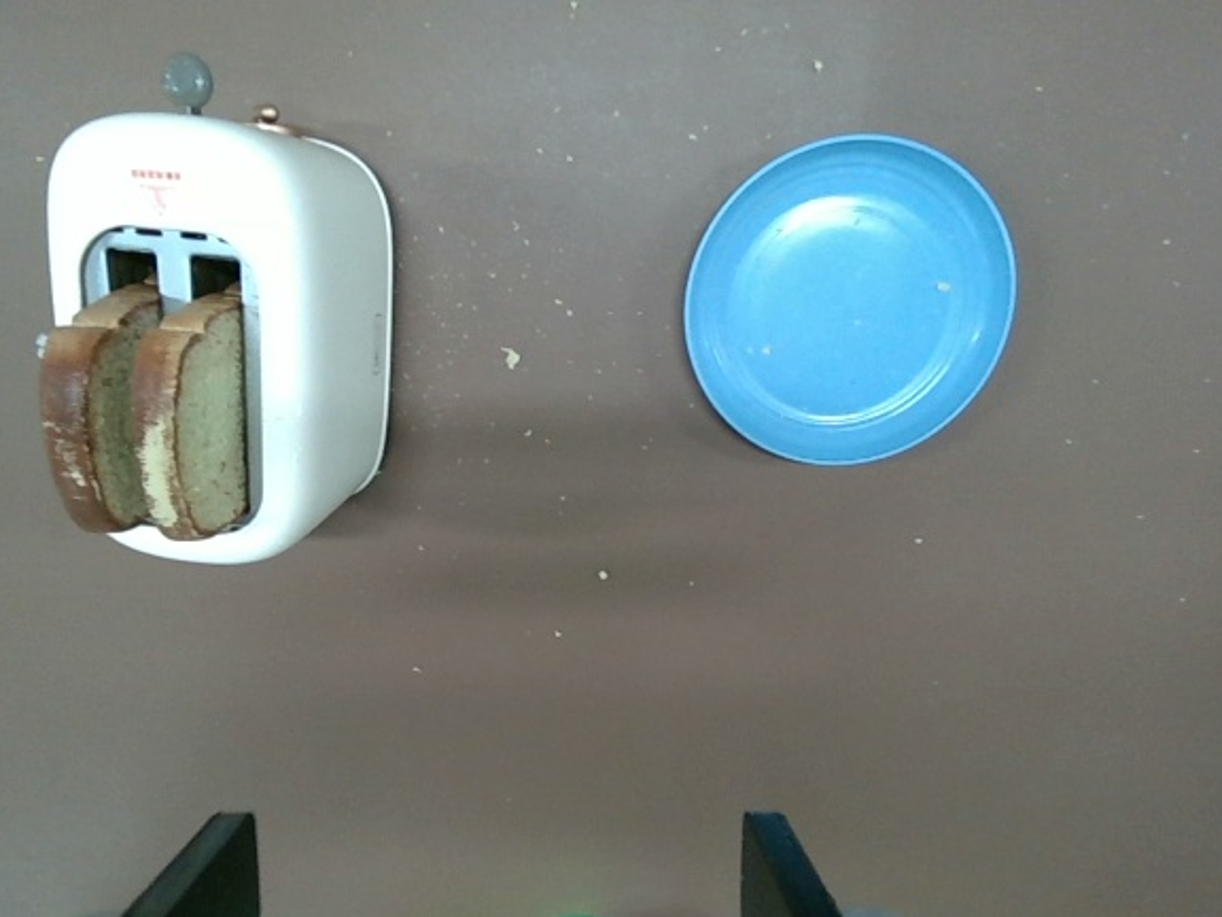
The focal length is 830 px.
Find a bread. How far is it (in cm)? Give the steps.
Position in the image: (88, 355)
Endpoints: (86, 528), (104, 298)
Size in the image = sqrt((104 - 86)^2 + (528 - 298)^2) = 231 px
True size ≈ 10.5 cm
Distance from the camera = focal length * true size / size in the image = 830 * 10.5 / 231 = 37.7 cm
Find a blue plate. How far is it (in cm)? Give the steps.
Position in the image: (856, 281)
Endpoints: (686, 300), (1015, 300)
Size in the image = 1015 - 686 = 329 px
True size ≈ 19.8 cm
Distance from the camera = focal length * true size / size in the image = 830 * 19.8 / 329 = 50.0 cm
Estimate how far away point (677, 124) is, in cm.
49.9
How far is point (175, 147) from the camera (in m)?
0.37
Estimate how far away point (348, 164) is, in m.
0.48
